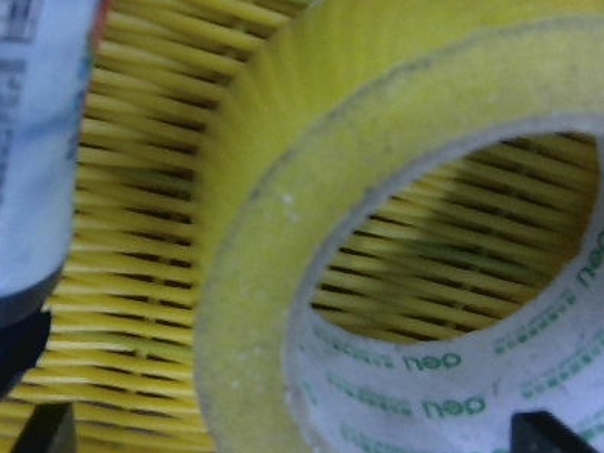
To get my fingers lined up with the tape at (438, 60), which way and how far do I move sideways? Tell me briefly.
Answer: 1.6 cm right or so.
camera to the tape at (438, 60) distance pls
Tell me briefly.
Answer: Approximately 9.7 cm.
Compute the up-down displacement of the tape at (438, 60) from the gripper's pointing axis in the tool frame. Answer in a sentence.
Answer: Offset is 7.7 cm up.
